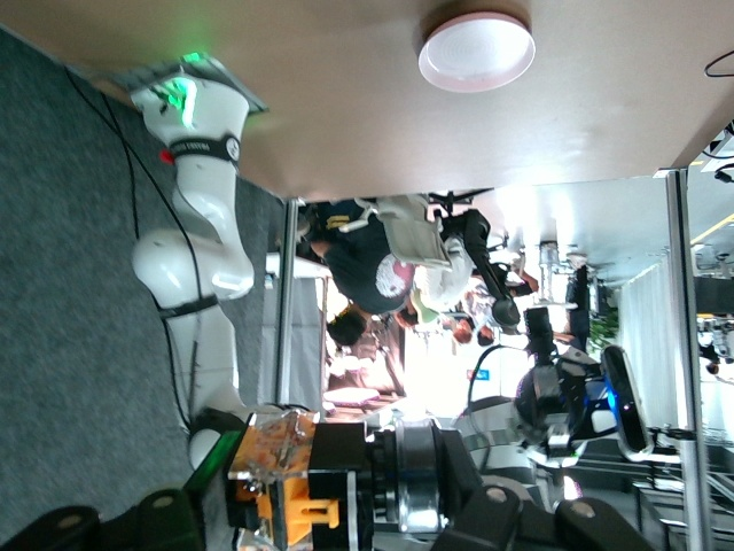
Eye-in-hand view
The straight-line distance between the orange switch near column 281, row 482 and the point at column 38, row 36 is 36.2 inches.
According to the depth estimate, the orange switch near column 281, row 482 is 4.8 inches from the camera.
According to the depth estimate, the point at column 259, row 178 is 53.9 inches from the camera.
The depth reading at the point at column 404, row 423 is 5.8 inches.
